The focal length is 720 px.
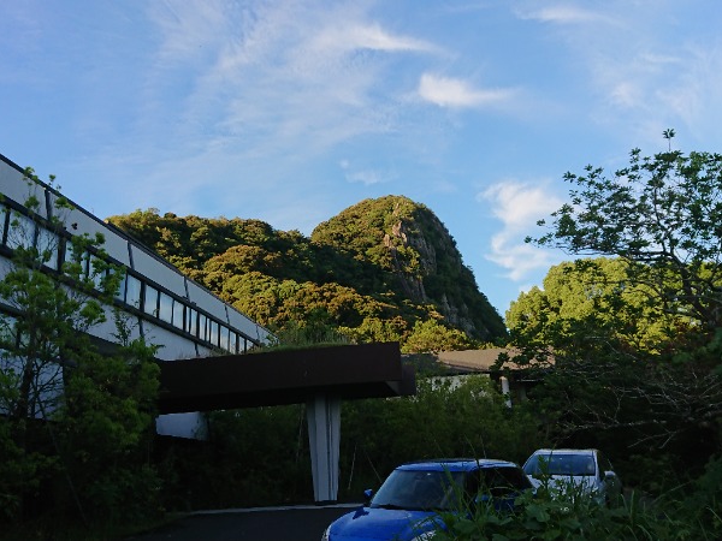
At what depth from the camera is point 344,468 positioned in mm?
28945

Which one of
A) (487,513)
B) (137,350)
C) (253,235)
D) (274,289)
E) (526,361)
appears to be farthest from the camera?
(253,235)

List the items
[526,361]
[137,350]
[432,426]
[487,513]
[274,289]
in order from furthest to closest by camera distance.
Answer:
[274,289] → [432,426] → [137,350] → [526,361] → [487,513]

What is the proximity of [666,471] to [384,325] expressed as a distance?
5324 centimetres

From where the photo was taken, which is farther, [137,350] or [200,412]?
[200,412]

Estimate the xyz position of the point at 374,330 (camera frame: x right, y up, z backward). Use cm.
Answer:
(116, -507, -6154)

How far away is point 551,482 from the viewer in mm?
6774

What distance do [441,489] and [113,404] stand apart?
9.20m

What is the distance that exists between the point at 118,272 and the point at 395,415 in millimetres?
14791

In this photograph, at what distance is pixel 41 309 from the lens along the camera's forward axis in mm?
14995

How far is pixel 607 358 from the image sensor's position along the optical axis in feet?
43.3

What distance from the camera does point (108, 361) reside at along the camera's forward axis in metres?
15.7

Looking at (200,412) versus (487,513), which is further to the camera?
(200,412)

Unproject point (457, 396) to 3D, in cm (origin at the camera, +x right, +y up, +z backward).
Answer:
(397, -517, -2980)

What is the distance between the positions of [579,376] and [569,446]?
682 inches

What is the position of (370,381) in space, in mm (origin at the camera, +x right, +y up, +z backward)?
(257, -3228, -20965)

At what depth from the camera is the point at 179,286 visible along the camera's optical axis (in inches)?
1245

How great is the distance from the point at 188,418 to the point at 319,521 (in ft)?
41.6

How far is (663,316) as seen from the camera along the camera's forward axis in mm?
16122

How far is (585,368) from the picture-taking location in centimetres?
1357

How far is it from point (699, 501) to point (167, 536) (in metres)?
12.8

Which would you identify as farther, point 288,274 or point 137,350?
point 288,274

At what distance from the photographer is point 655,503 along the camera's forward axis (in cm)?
615
